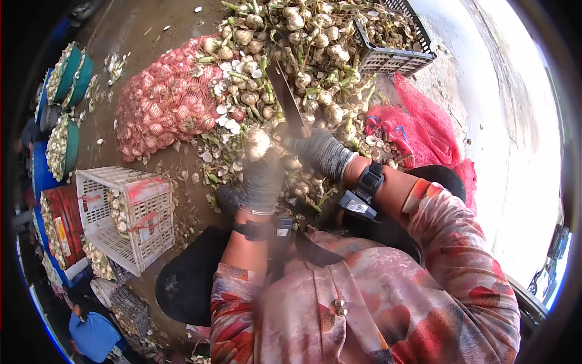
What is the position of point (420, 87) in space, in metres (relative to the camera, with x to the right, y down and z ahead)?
(0.560, -0.429, 0.587)

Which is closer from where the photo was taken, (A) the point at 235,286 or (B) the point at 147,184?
(A) the point at 235,286

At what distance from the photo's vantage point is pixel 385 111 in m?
0.569

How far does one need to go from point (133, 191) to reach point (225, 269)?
0.451m

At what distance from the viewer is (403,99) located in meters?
0.584

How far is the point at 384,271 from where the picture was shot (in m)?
0.196

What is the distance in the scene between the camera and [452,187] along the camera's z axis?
0.260 metres

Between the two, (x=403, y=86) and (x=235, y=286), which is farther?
(x=403, y=86)

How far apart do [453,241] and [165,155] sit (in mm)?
951

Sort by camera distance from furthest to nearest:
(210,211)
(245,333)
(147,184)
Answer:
(210,211) > (147,184) > (245,333)

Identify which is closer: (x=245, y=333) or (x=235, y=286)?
(x=245, y=333)

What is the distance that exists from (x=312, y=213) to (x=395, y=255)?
470 mm

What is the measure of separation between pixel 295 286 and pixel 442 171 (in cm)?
35.4

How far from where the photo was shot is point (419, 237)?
0.249 m

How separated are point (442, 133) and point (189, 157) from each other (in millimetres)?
1042

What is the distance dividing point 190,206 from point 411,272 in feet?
2.546

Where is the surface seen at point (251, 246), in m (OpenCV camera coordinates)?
(-0.074, 0.112, 0.321)

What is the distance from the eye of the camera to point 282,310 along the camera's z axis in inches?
7.58

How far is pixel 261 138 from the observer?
28.6 cm

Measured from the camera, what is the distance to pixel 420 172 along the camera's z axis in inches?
13.17

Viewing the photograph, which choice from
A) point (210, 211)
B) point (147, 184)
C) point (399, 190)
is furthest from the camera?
point (210, 211)

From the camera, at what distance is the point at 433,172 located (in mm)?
307

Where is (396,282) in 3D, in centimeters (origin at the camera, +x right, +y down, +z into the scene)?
(12.3, 11.5, 17.2)
